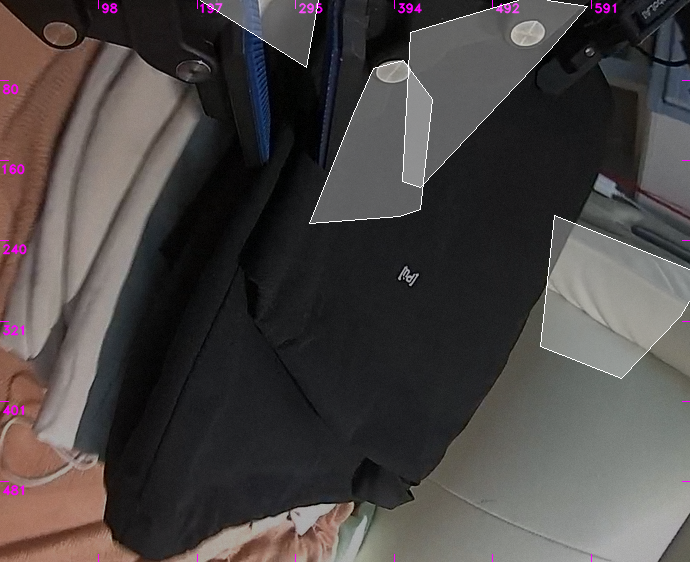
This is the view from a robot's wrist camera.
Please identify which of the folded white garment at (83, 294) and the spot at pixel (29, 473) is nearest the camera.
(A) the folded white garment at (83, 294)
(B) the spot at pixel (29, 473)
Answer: A
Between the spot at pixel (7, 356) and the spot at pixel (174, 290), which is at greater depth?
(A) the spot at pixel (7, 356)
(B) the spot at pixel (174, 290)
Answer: A
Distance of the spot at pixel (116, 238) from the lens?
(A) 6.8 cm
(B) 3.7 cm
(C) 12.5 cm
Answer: C
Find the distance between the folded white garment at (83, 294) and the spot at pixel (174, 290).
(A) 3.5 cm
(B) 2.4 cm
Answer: A
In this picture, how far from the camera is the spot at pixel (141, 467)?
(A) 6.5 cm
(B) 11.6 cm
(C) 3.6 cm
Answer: B
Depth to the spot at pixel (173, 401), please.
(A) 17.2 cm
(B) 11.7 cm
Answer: B
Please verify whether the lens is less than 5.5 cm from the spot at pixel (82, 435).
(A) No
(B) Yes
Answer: A
